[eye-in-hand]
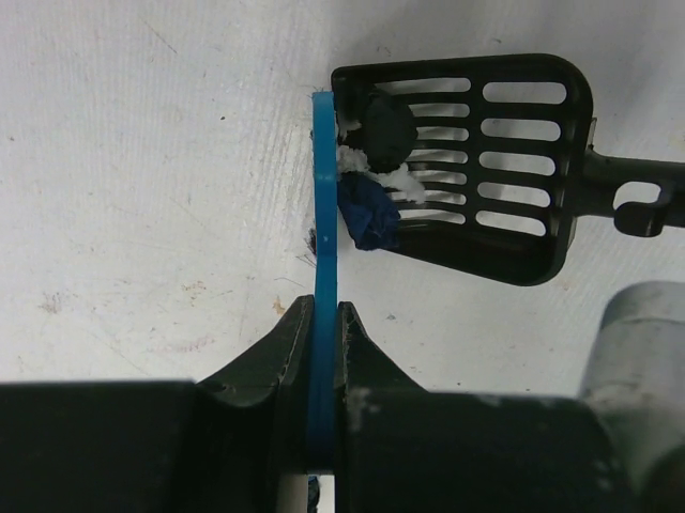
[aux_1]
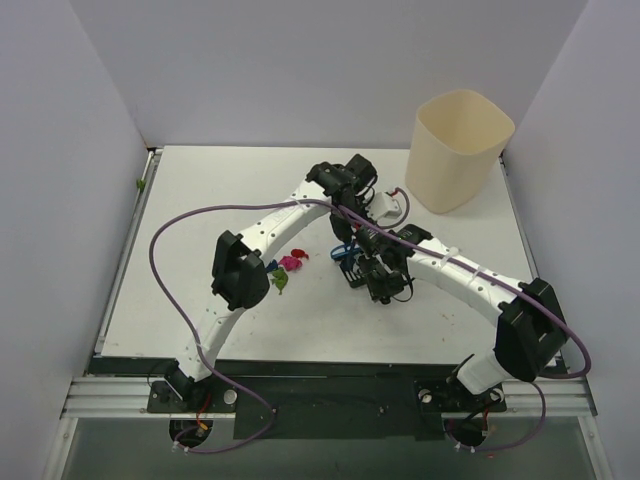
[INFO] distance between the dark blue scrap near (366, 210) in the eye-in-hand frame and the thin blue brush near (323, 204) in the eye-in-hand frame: 0.077 m.
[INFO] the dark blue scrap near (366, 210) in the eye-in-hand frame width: 0.026 m.
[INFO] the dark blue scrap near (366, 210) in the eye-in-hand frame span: 0.042 m.
